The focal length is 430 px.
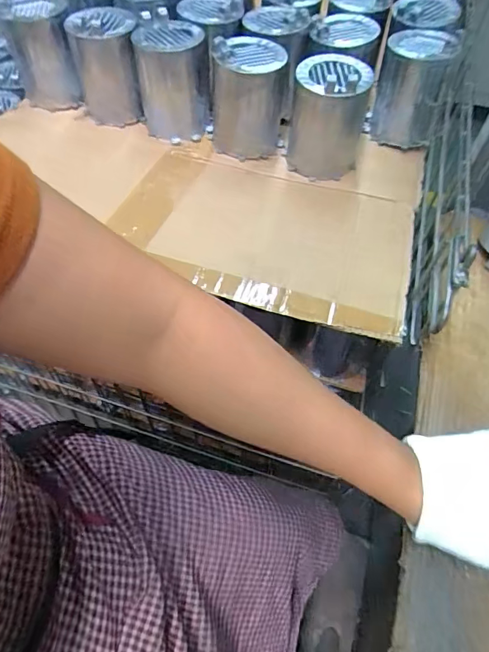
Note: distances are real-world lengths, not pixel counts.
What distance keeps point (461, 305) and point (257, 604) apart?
0.41m

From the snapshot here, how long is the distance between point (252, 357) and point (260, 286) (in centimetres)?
19.0

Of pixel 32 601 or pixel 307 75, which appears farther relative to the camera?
pixel 307 75

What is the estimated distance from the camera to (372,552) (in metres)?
0.90

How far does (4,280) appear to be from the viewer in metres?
0.20

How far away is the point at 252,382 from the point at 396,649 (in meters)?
0.20

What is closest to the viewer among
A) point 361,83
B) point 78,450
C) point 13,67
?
point 78,450

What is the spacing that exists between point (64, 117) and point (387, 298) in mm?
514

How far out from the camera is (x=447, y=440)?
0.33 metres

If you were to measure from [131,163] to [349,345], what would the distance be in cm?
36.8

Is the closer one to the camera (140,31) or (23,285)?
(23,285)

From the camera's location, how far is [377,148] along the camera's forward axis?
1.914 feet

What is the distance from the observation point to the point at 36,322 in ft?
0.77

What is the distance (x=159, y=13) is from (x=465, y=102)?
1.283 ft

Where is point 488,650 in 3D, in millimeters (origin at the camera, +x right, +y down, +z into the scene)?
(161, 215, 284)

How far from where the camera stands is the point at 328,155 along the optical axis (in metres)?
0.54

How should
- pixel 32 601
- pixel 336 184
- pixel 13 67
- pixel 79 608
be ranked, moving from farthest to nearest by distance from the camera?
pixel 13 67, pixel 336 184, pixel 79 608, pixel 32 601

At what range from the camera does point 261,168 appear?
574 millimetres

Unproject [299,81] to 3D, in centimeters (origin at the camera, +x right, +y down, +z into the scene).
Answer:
(6.2, -27.3, 48.0)

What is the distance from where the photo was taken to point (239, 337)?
0.28 metres

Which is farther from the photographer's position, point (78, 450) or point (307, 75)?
point (307, 75)

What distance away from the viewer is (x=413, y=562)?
311mm

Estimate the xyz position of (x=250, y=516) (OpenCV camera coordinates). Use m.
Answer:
(0.007, 0.225, 0.508)
